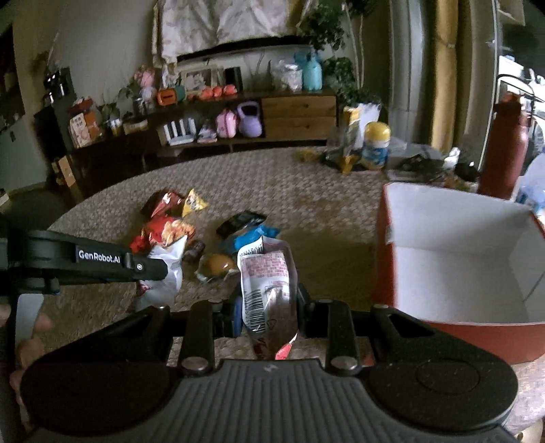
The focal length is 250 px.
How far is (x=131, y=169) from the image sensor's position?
1987 millimetres

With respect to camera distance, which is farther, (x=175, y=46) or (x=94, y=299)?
(x=175, y=46)

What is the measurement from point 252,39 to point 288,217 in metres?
1.678

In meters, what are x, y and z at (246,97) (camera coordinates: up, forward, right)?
(0.887, 1.569, -0.162)

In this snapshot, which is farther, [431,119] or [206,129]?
[206,129]

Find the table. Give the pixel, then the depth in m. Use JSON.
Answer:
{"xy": [306, 191], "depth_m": 0.519}

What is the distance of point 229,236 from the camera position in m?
0.371

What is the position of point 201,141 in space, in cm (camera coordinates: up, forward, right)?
(64.7, 179.0, -51.0)

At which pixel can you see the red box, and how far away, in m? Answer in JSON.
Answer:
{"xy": [453, 259], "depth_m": 0.323}

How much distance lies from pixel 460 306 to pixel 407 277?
0.092m

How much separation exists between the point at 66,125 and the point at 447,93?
3181 millimetres

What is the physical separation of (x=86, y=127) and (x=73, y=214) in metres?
2.057

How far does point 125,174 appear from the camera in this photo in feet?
6.330

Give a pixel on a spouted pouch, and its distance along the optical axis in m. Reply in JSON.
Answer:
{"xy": [267, 289], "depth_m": 0.119}

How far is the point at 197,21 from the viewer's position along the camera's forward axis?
4.544ft

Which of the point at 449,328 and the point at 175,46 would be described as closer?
the point at 449,328

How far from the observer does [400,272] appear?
0.325 m

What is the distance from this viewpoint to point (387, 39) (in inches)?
49.29

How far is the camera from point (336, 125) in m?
1.596

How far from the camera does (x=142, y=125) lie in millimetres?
1778
